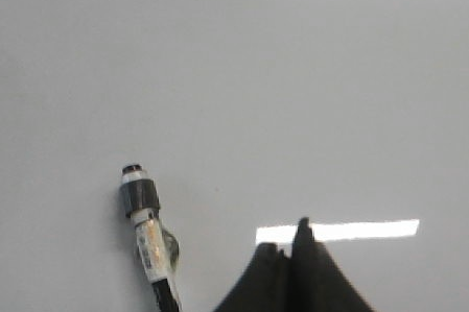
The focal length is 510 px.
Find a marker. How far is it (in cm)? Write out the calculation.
Position in the image: (153, 249)
Edge pixels: (138, 256), (177, 243)
Span in the image = √((177 - 138)² + (256 - 243)²) = 41 px
True span ≈ 3.0 cm
Distance = focal length · true span / span in the image = 510 · 3.0 / 41 = 37.3 cm
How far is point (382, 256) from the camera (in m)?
0.386
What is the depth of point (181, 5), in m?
0.415
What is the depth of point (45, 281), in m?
0.357
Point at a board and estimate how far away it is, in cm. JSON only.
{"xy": [427, 90], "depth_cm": 42.0}
